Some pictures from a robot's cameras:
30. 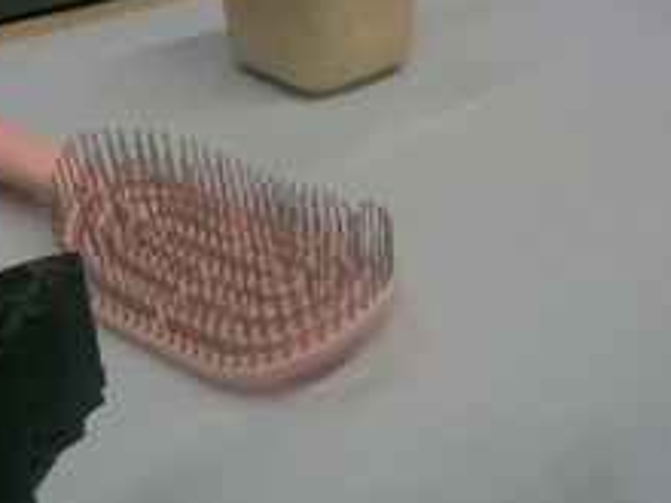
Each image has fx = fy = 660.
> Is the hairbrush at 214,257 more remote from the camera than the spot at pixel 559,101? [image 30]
No
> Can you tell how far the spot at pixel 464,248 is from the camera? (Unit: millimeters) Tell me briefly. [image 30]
Looks like 239 mm.
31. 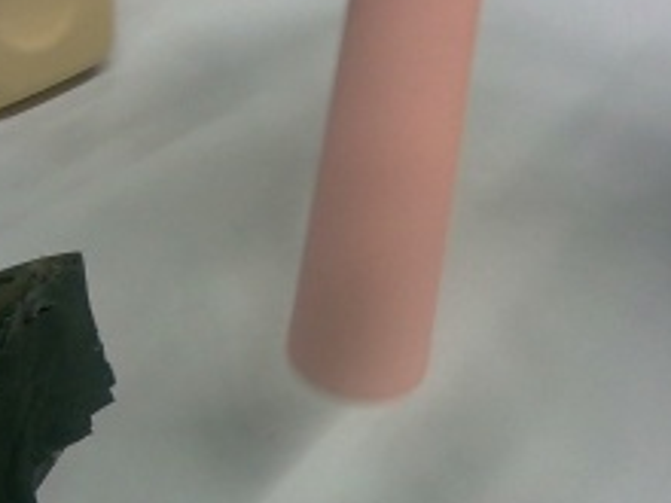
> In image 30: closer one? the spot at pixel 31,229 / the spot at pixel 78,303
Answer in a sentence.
The closer one is the spot at pixel 78,303.
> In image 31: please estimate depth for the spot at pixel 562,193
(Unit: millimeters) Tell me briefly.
Maybe 268 mm.
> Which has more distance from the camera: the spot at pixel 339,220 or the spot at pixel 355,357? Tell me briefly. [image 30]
Looks like the spot at pixel 339,220.
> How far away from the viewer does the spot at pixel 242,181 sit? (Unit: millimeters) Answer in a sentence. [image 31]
The spot at pixel 242,181 sits about 243 mm away.
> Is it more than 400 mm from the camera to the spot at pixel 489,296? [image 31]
No
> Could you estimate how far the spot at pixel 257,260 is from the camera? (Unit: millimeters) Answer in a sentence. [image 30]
I'd say 220 mm.
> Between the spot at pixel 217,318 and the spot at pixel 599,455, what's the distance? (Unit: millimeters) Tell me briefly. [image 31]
About 121 mm, straight-line.
